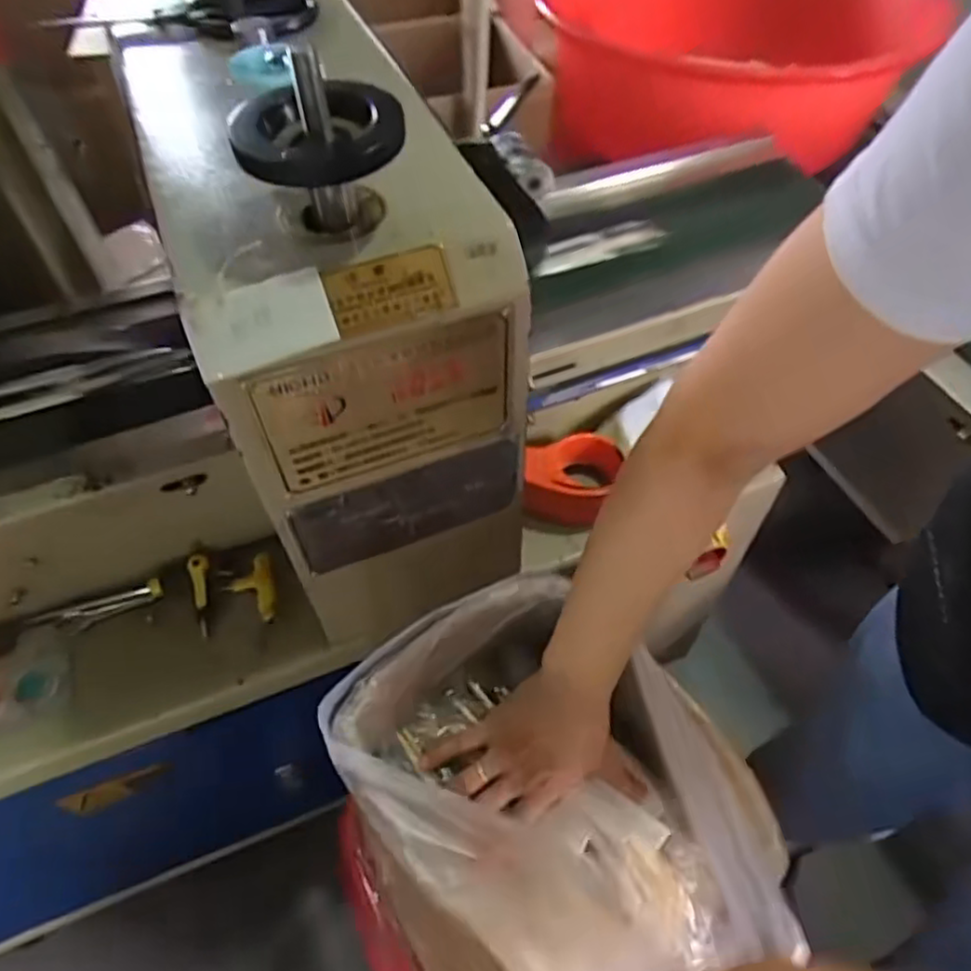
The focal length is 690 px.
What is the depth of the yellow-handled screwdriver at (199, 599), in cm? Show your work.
Edge pixels: (202, 552), (202, 637)
Real size across the view ≈ 8.6 cm
Size in pixels = 637 − 552 = 85 px
Depth = focal length × real size / size in pixels = 690 × 8.6 / 85 = 69.8 cm
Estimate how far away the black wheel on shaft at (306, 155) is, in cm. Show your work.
Edge pixels: (232, 151), (404, 119)
Real size across the view ≈ 9.7 cm
Size in pixels = √((404 − 232)² + (151 − 119)²) = 175 px
Depth = focal length × real size / size in pixels = 690 × 9.7 / 175 = 38.2 cm
